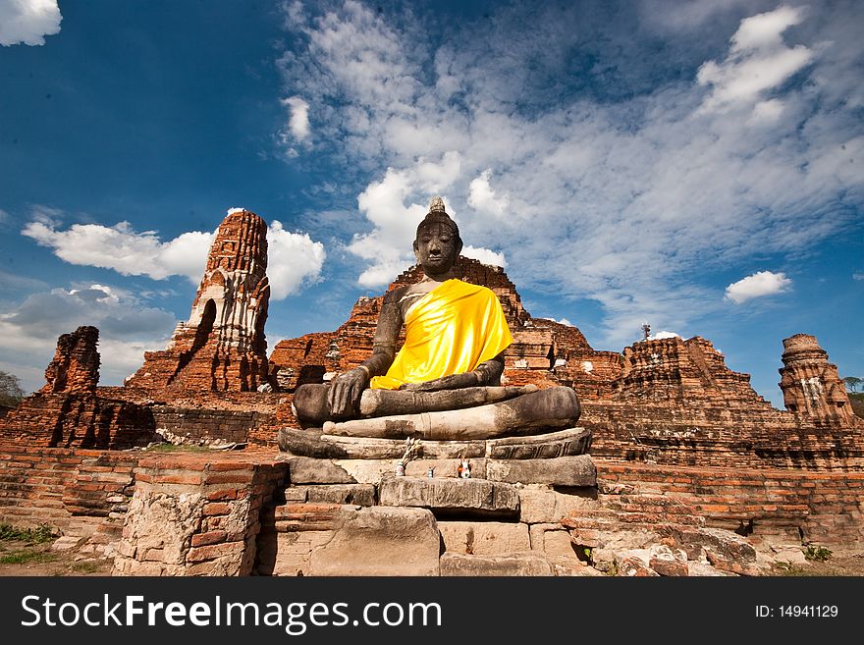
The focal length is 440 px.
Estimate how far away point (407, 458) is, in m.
4.098
